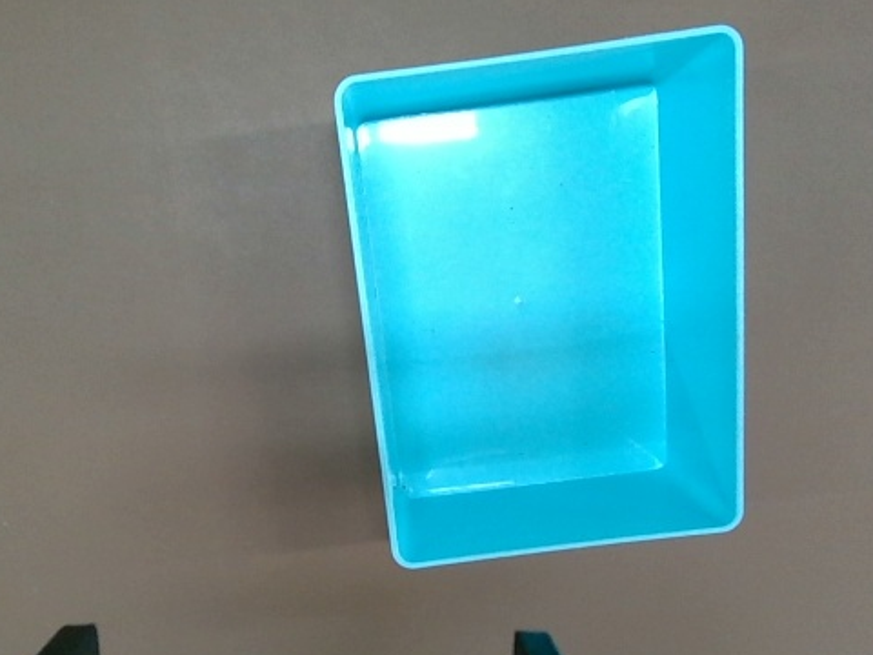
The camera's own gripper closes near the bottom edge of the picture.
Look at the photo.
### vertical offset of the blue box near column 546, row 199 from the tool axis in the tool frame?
up: 6.3 in

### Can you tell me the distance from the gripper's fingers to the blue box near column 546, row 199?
about 17.1 in

